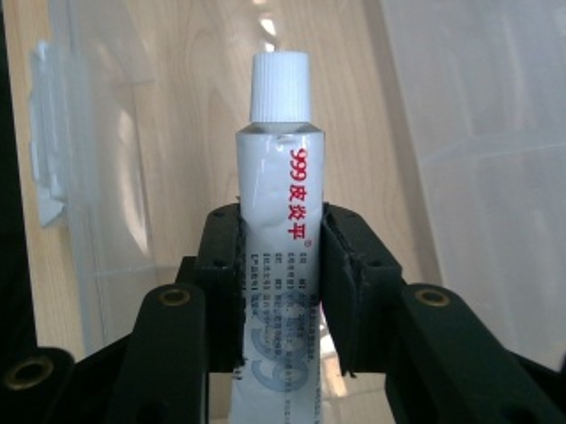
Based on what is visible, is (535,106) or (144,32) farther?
(535,106)

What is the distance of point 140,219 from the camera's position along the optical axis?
227 mm

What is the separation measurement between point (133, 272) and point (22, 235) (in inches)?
2.86

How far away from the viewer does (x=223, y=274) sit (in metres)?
0.07

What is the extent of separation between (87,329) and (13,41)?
0.616ft

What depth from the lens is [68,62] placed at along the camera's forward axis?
0.14m

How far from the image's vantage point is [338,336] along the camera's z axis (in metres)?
0.09

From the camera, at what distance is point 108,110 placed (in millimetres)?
231

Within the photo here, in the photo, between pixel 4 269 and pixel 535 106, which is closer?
pixel 4 269

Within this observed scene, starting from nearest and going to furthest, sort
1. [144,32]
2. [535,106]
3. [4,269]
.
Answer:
[4,269] < [144,32] < [535,106]

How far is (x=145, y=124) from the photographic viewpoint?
0.23 m

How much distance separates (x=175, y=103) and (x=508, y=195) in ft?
0.72

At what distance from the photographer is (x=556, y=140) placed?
268 millimetres

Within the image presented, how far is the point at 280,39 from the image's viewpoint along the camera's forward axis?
25.2 centimetres

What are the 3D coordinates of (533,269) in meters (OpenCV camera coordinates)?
(0.156, 0.036, 0.255)

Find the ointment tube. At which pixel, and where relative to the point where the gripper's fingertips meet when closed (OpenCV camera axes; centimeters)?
(280, 230), offset (0.1, -0.2, -2.2)

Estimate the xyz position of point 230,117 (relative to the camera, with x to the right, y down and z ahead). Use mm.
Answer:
(-33, -60, 242)

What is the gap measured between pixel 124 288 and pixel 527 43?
310mm
